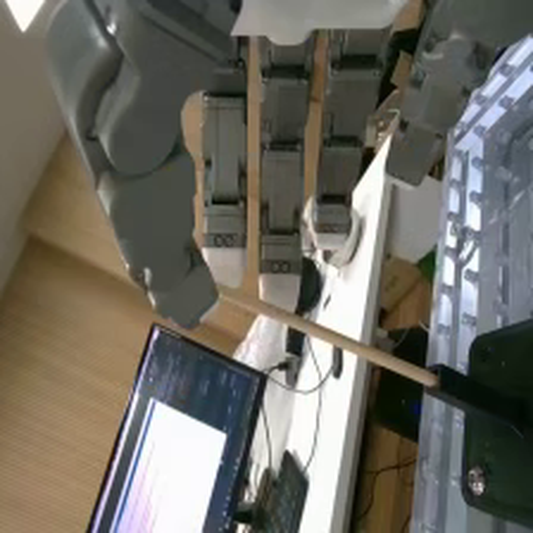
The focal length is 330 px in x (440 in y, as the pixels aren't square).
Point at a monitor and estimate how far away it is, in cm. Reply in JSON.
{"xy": [179, 462], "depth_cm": 79.7}
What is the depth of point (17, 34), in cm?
192.0
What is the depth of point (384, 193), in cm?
62.7
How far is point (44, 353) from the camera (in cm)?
234.2
